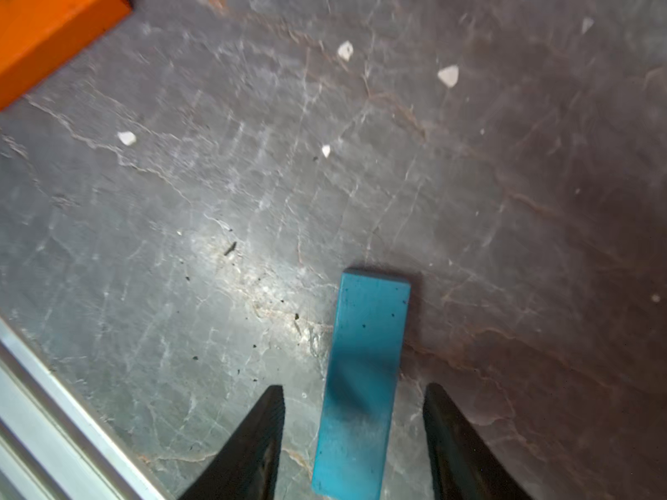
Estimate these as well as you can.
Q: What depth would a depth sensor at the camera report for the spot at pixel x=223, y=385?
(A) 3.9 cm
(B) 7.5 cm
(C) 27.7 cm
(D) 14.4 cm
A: D
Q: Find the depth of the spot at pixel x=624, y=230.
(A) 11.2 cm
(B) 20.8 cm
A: A
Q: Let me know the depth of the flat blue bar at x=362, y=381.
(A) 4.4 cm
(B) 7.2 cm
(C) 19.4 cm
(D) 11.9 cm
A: D
